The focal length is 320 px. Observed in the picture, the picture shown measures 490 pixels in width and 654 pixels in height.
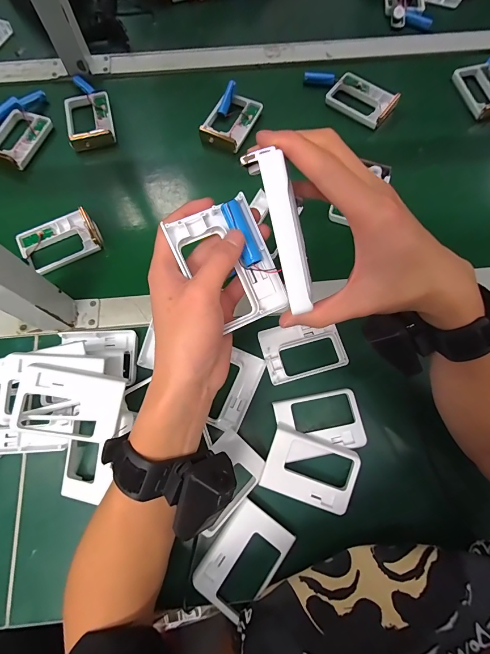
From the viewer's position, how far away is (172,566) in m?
0.317

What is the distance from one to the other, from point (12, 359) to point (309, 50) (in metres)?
0.664

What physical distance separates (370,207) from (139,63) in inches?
23.52

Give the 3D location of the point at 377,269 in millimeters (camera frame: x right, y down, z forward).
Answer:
(80, -34, 195)

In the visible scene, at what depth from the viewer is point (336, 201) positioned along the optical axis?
7.16 inches

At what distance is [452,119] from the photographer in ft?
1.790

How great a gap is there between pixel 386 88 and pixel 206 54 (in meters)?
0.311

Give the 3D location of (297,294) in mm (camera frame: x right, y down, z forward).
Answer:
(32, -19, 195)

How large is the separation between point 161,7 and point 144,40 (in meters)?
0.069

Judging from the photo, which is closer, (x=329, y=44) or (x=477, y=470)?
(x=477, y=470)

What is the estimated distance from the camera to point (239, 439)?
1.082ft

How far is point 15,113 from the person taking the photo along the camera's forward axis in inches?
20.04

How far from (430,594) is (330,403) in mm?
183

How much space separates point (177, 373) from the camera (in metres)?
0.208

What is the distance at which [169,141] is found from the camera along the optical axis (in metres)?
0.599

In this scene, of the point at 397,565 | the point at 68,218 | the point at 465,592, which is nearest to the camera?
the point at 465,592

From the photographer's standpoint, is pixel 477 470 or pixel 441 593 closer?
pixel 441 593

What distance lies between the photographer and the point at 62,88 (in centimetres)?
53.0

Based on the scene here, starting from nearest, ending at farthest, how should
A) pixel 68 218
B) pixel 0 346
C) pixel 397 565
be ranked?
pixel 397 565
pixel 0 346
pixel 68 218

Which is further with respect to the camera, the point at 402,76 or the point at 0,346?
the point at 402,76

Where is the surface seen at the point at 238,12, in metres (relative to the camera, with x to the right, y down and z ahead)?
(-0.013, -0.623, 0.643)

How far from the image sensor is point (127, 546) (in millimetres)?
244

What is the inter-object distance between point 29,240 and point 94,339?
179 mm
